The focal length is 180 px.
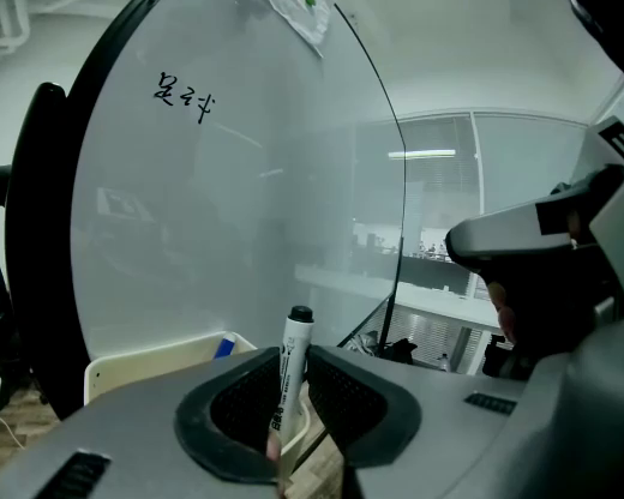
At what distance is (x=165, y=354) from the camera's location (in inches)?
3.85

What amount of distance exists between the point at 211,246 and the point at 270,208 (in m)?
0.074

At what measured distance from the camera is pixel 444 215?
1.469 metres

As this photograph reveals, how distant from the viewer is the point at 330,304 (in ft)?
1.083

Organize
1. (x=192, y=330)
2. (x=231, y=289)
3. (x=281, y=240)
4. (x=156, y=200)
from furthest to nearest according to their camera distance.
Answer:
(x=281, y=240)
(x=231, y=289)
(x=192, y=330)
(x=156, y=200)

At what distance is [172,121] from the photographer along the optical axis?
0.091 metres

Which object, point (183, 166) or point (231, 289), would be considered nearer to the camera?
point (183, 166)

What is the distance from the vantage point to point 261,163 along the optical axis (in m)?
0.164

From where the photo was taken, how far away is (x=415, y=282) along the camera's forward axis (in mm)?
1578

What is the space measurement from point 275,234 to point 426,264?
68.33 inches

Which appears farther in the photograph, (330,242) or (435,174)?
(435,174)

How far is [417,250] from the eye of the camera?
63.04 inches

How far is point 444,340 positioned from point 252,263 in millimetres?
1636

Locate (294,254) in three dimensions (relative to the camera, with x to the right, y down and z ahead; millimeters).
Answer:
(-22, 7, 223)

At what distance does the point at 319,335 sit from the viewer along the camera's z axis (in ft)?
1.012

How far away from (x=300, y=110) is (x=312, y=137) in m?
0.039

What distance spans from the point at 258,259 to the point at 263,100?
16.6 cm

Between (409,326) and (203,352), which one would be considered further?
(409,326)

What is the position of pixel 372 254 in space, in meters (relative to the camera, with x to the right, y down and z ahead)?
(0.183, 0.015, 0.537)

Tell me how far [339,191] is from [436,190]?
1689 mm

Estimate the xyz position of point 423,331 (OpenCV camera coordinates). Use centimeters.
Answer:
(87.2, 62.3, 122.5)

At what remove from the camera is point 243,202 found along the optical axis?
5.99 inches

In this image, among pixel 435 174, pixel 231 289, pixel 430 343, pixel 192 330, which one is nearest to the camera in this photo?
pixel 192 330
